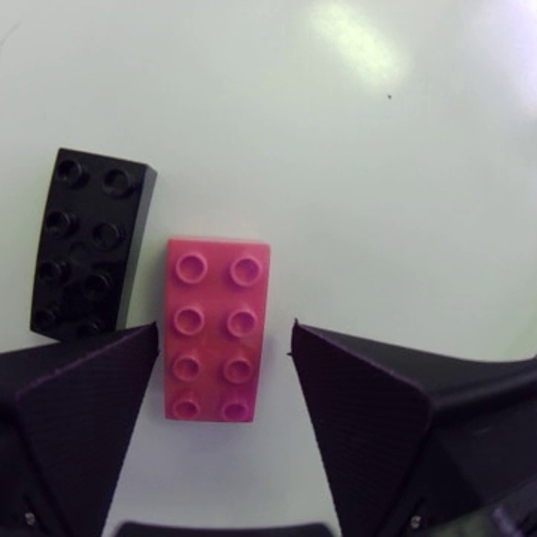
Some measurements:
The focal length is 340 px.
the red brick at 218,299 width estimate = 1.4 in
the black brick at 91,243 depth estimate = 3.8 in
